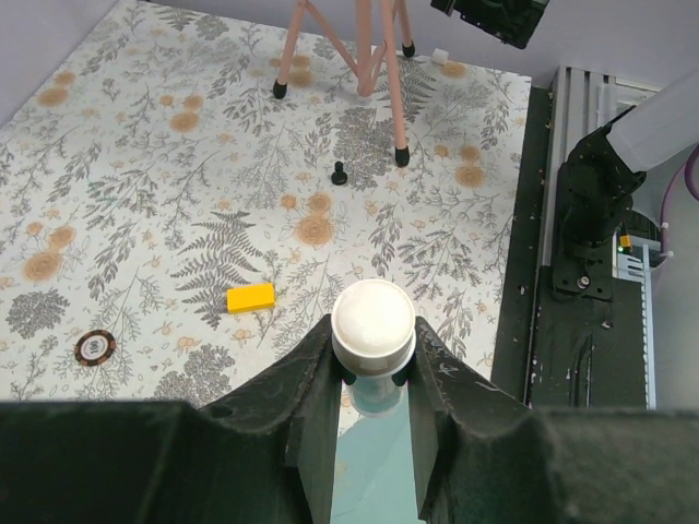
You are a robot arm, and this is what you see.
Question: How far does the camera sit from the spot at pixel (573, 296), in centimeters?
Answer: 52.0 centimeters

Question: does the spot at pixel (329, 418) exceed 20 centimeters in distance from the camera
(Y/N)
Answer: N

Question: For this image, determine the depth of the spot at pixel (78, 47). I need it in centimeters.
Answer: 76.3 centimeters

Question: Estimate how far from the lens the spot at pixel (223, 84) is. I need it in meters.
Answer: 0.717 meters

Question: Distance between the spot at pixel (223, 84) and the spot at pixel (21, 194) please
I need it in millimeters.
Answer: 305 millimeters

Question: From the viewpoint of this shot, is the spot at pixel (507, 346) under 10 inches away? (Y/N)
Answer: N

